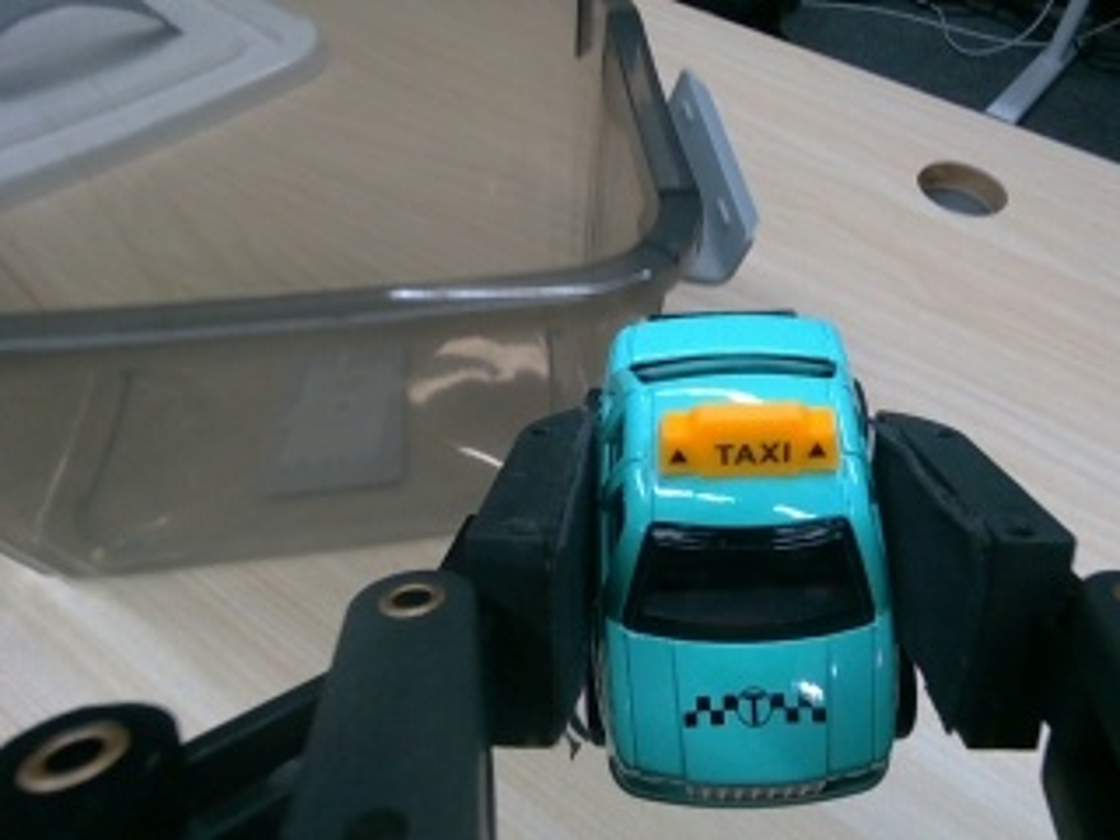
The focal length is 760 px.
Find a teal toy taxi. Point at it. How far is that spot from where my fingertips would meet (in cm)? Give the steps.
Where the fingertips would meet: at (730, 463), depth ≈ 11.2 cm
Teal toy taxi: at (743, 561), depth ≈ 8.2 cm
Forward = object depth - fingertip depth = 8.2 - 11.2 = -3.0 cm
Right of the fingertips ≈ -0.1 cm
Down from the fingertips ≈ 0.9 cm
Distance = sqrt(forward^2 + right^2 + down^2) = sqrt((-3.0)^2 + (-0.1)^2 + 0.9^2) = 3.1 cm
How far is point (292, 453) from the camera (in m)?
0.206
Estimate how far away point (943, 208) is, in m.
0.414
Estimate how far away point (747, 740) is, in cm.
8.0
